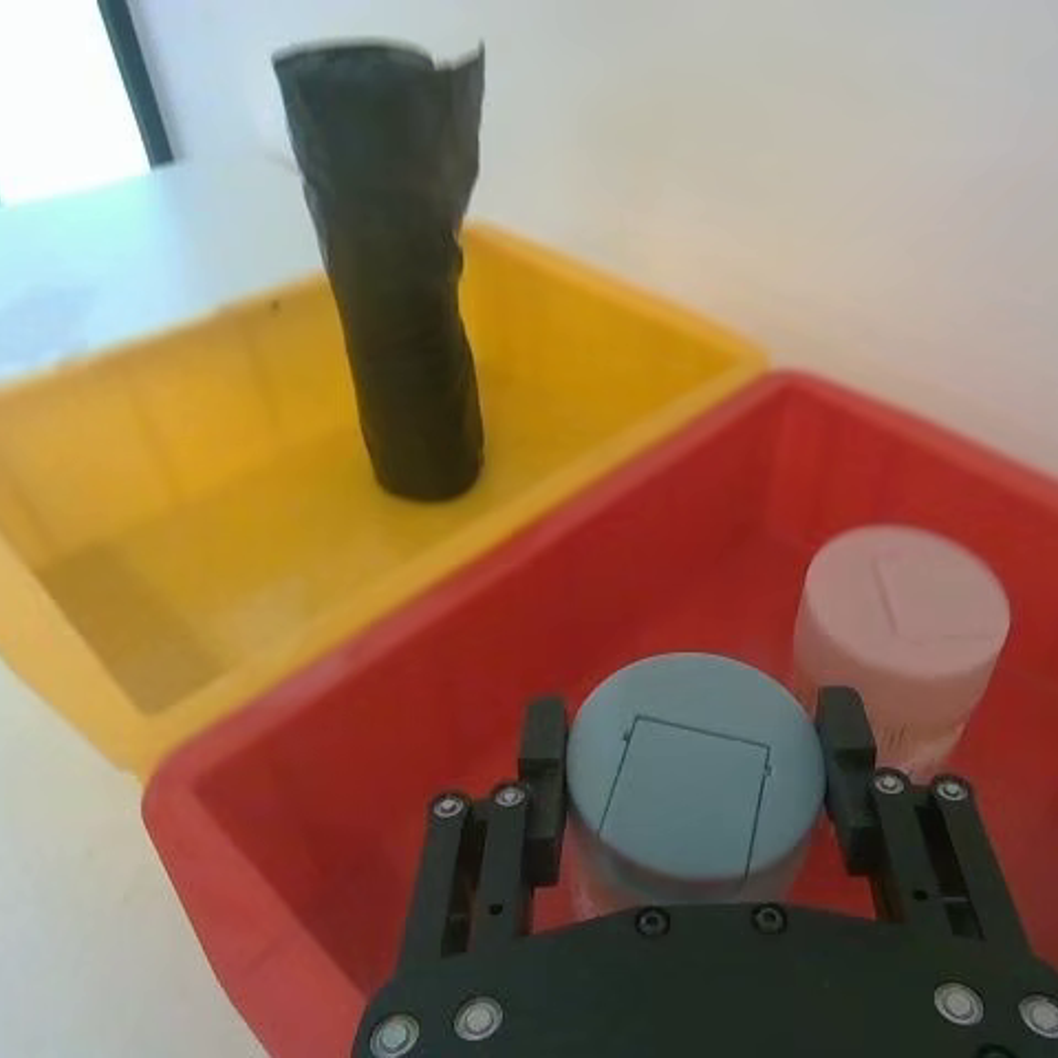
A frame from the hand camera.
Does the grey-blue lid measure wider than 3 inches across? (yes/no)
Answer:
No
